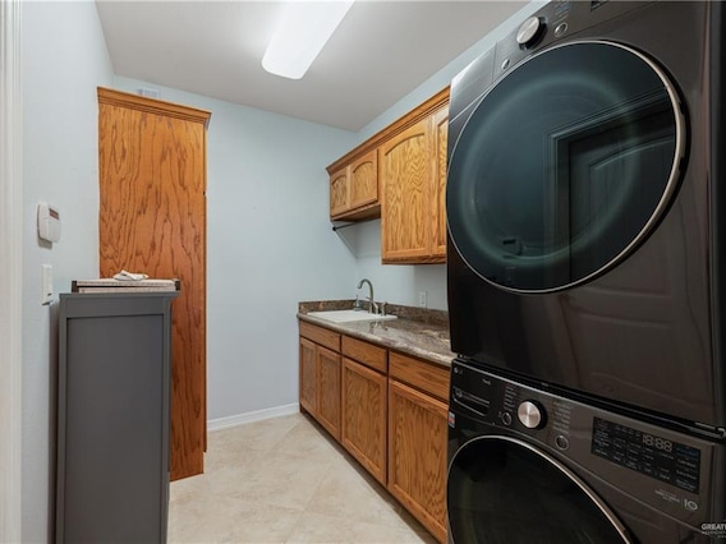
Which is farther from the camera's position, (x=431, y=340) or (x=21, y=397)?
(x=431, y=340)

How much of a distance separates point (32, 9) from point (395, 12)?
1.49 meters

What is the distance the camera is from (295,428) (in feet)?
8.80

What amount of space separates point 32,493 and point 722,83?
1.78 meters

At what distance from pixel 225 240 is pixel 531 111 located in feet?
8.07

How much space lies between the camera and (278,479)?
79.5 inches

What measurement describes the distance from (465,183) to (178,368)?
6.25 feet

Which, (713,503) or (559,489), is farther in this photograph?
(559,489)

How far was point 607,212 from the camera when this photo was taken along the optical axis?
64 centimetres

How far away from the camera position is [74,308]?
47.5 inches

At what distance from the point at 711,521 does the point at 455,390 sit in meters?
0.53

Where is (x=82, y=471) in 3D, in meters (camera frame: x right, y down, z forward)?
(-0.96, 0.68, 1.19)

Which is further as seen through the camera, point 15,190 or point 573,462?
point 15,190

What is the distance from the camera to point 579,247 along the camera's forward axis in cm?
68

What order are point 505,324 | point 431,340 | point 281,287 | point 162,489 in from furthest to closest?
point 281,287, point 431,340, point 162,489, point 505,324

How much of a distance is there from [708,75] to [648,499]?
686 mm

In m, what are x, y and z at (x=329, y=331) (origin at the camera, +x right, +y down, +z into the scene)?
(-0.24, 0.42, 2.44)

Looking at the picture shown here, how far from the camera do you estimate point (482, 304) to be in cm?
87

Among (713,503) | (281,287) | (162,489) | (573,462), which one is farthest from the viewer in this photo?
(281,287)

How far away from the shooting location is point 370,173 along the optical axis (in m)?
2.53

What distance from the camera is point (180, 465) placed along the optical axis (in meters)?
2.03

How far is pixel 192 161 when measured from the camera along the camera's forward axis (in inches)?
80.1

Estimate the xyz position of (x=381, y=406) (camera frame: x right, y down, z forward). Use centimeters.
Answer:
(10, 72, 183)
